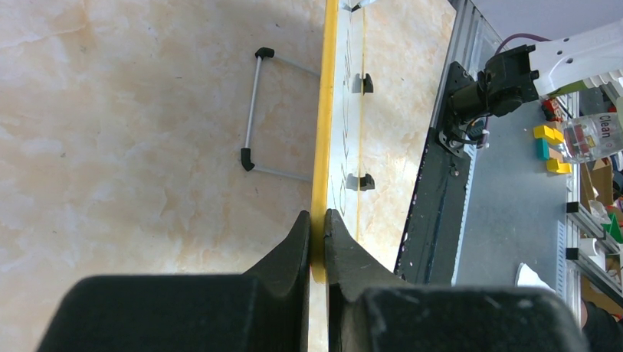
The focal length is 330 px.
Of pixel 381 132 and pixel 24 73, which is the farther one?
pixel 381 132

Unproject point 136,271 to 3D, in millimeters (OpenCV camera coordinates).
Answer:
(-156, 85, 295)

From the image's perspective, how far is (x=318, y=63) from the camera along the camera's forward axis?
457 mm

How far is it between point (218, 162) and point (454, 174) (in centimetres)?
41.8

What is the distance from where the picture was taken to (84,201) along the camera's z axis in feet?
0.93

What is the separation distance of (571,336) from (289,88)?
0.42 m

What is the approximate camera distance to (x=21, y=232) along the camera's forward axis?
10.23 inches

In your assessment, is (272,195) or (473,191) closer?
(272,195)

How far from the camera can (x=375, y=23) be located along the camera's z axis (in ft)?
1.79

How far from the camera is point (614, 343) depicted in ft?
2.76

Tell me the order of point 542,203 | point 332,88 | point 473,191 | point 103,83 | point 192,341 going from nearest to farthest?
point 192,341 → point 332,88 → point 103,83 → point 473,191 → point 542,203

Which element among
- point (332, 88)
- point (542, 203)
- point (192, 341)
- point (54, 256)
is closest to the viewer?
point (192, 341)

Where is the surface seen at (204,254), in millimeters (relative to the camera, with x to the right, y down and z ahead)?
(-106, 78, 329)

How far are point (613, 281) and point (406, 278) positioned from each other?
728 mm

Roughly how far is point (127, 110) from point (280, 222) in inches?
7.58

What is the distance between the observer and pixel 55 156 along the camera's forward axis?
280mm

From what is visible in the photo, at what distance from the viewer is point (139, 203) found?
307 mm

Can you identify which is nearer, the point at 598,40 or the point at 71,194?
the point at 71,194

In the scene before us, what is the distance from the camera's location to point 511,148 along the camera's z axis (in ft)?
2.35

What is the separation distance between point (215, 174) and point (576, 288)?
0.87 m

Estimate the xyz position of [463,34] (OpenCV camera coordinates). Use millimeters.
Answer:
(330, -306, 704)

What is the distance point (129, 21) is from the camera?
33.2 centimetres

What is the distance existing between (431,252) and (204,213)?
13.84 inches
